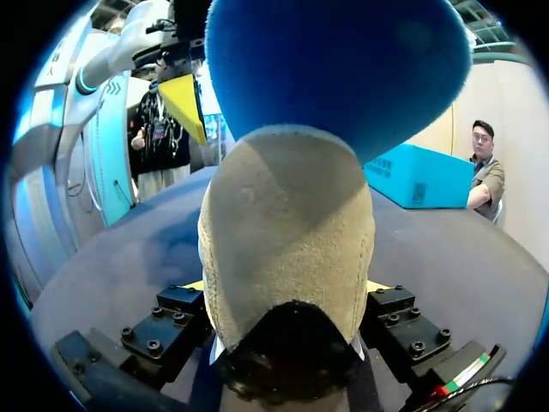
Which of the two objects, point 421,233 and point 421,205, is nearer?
point 421,233

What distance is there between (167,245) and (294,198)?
0.762ft

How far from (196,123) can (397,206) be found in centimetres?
40.9

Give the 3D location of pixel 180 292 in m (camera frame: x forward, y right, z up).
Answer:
(0.076, -0.055, -0.042)

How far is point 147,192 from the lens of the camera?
0.927 metres

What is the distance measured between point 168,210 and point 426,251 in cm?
46.7

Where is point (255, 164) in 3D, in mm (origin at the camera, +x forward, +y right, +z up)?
(57, -10, 15)

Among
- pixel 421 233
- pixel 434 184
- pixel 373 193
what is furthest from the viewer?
pixel 373 193

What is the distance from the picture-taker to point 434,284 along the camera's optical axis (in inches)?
5.38

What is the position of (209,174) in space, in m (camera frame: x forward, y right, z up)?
(0.654, -0.301, 0.143)

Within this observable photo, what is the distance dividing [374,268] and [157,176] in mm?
1276

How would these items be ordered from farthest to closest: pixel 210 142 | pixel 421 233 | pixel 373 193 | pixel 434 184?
pixel 210 142
pixel 373 193
pixel 434 184
pixel 421 233

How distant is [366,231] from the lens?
64 mm

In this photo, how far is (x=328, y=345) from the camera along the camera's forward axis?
48 millimetres

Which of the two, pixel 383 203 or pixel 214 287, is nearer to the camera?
pixel 214 287

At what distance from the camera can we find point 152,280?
0.146m

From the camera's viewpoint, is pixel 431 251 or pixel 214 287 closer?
pixel 214 287

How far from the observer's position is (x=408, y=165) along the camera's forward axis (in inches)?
12.29

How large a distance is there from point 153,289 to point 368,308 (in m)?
0.190

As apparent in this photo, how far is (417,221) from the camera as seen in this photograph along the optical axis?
0.915 ft

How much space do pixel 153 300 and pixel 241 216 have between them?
0.508ft

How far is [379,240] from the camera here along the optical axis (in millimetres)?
230

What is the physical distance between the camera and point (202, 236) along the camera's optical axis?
63 mm
